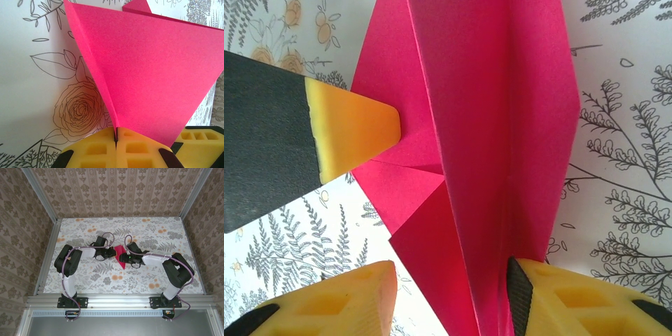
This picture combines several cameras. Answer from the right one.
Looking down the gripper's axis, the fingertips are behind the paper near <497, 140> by 1.8 centimeters.
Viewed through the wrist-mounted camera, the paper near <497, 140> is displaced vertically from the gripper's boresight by 4.1 centimeters up.
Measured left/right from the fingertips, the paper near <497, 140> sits 1.5 centimeters right.
